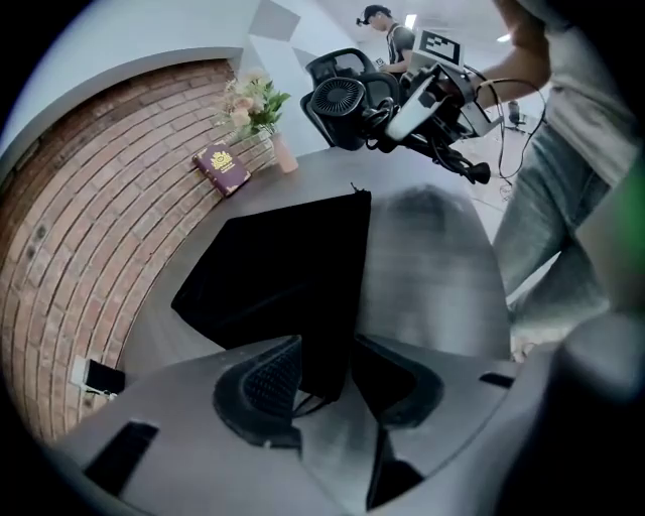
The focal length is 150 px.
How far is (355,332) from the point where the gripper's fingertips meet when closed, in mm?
23

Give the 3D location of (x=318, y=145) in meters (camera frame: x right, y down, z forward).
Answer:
(-0.037, -0.751, 0.875)

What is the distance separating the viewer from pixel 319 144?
0.875m

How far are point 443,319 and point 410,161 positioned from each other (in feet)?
1.063

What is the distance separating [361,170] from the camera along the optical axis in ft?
0.987

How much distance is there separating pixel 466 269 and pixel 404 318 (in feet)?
0.267

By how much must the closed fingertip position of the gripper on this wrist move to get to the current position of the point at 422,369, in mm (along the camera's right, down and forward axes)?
(32, -8, -63)

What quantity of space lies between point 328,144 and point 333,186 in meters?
0.909

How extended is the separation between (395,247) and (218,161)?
2.358ft

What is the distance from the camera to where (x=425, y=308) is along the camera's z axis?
0.113 metres

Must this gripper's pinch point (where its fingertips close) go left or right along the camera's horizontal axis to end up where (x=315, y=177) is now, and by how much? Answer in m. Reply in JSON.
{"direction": "left", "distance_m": 0.029}

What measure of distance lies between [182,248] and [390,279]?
2.040 feet

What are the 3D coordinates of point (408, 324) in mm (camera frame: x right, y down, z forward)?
(70, 55, 111)

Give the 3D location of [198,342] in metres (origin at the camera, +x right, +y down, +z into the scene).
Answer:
(-0.176, 0.117, 0.159)

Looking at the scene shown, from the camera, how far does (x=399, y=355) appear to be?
63 millimetres

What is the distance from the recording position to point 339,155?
41.7 centimetres

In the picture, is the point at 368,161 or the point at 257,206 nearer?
the point at 368,161

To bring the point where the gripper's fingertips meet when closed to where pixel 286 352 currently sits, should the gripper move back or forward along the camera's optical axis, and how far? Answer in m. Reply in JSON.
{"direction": "back", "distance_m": 0.032}

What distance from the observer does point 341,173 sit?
31.9 centimetres

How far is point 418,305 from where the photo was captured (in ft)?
0.382

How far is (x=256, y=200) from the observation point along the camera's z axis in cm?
39.3

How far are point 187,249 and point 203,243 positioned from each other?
0.096 metres

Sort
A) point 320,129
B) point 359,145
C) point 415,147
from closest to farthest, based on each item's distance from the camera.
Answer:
1. point 415,147
2. point 359,145
3. point 320,129

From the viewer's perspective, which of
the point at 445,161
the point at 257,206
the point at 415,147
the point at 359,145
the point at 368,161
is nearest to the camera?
the point at 445,161

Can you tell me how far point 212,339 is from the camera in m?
0.152

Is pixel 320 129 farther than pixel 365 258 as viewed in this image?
Yes
